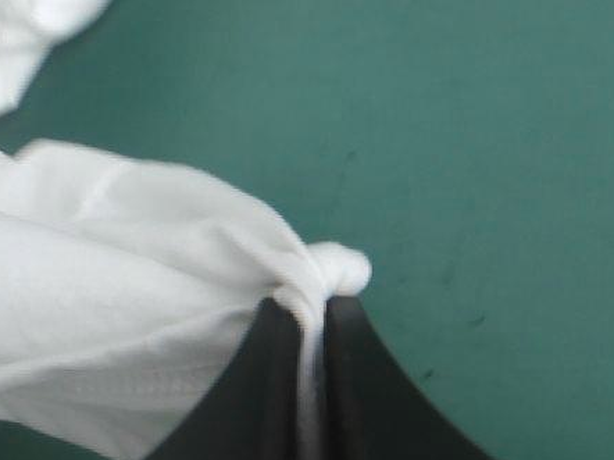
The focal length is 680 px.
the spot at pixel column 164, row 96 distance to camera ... 12.5 inches
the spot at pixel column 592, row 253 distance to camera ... 13.2 inches
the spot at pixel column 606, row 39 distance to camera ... 13.0 inches
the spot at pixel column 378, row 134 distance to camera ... 12.8 inches
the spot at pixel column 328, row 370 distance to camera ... 3.9 inches
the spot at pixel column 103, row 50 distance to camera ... 12.4 inches
